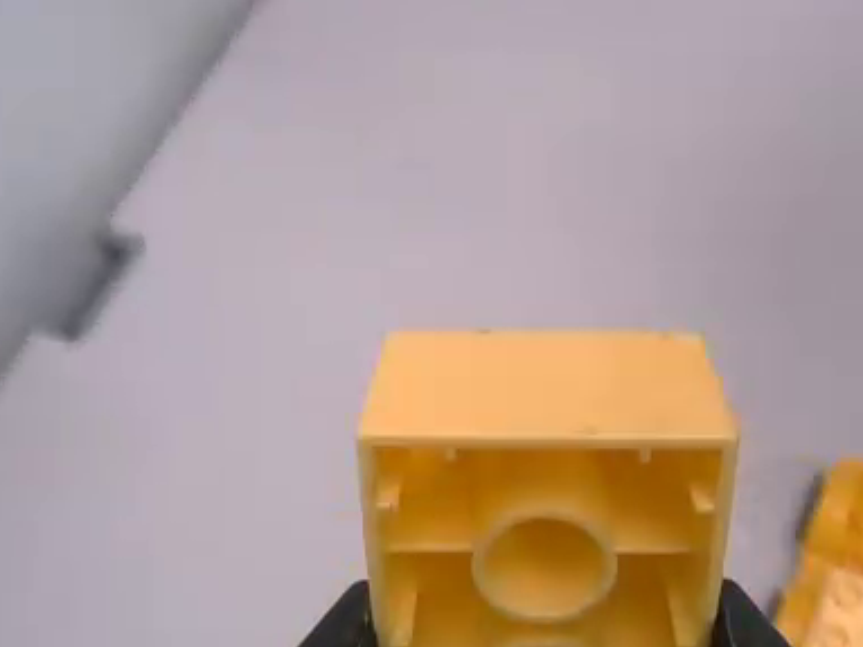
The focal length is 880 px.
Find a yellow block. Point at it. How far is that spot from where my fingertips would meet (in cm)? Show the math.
Where the fingertips would meet: at (530, 632), depth ~ 9.5 cm
Yellow block: at (544, 391), depth ~ 7.9 cm
Ahead = object depth - fingertip depth = 7.9 - 9.5 = -1.6 cm
Right of the fingertips ~ 0.1 cm
Down from the fingertips ~ -2.7 cm
Total distance = sqrt(ahead**2 + right**2 + down**2) = sqrt((-1.6)**2 + 0.1**2 + (-2.7)**2) = 3.1 cm
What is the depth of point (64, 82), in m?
0.461
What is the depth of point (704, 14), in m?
0.482
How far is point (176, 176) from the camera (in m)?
0.491
